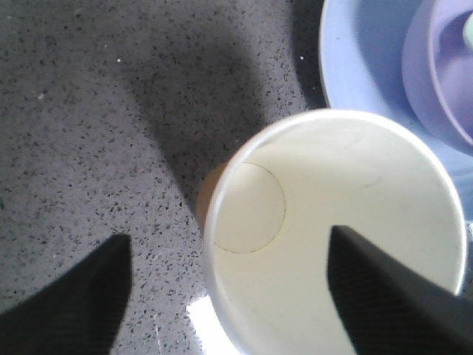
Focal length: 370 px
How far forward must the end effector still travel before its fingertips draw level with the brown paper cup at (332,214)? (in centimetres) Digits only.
5.6
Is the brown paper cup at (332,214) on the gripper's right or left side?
right
